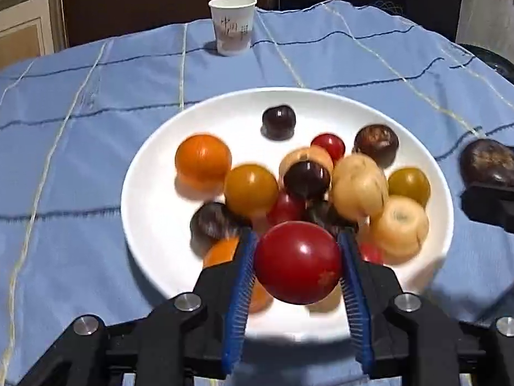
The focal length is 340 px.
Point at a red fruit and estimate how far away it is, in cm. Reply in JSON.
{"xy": [298, 262], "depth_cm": 10.0}
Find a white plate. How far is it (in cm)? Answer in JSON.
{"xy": [147, 212], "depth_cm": 23.3}
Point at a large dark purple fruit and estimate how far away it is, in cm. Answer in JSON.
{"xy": [494, 165], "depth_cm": 13.8}
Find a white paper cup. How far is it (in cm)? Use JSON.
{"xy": [233, 25], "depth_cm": 47.2}
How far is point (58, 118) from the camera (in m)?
0.358
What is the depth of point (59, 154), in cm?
30.6
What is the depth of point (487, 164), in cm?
13.9
